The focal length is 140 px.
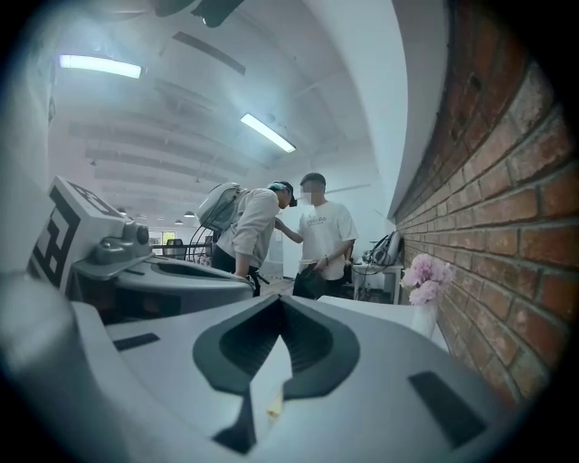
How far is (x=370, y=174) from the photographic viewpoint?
234.3cm

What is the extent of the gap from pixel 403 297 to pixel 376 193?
1.90m

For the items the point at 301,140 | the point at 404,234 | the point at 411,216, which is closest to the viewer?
the point at 411,216

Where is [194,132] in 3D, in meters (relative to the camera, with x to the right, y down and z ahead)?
(-1.749, -1.873, 1.998)

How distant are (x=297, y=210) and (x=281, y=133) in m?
1.78

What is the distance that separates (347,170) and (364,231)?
131.9 cm

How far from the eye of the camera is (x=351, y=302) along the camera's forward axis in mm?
666

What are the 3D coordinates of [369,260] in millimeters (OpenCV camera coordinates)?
(1022, 378, 1514)

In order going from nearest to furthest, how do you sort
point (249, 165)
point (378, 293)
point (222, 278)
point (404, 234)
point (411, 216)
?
point (222, 278), point (411, 216), point (404, 234), point (378, 293), point (249, 165)

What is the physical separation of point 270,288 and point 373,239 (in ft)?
7.68

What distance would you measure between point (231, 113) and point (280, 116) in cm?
81.8

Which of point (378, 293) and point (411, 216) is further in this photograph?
point (378, 293)

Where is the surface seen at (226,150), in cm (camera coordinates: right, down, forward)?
(-139.9, -186.6, 279.5)

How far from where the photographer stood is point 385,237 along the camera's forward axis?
1.42 metres

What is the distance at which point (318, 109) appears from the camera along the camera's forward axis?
173.2 cm

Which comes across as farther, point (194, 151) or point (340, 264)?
point (194, 151)

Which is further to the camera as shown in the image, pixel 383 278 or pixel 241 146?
pixel 241 146

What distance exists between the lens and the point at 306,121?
6.604 ft

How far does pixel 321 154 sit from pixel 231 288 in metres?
3.48

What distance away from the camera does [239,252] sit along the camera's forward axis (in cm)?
77.5

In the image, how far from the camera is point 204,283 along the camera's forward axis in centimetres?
8.6

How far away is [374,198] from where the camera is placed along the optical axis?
7.542 ft

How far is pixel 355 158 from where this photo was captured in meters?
2.49
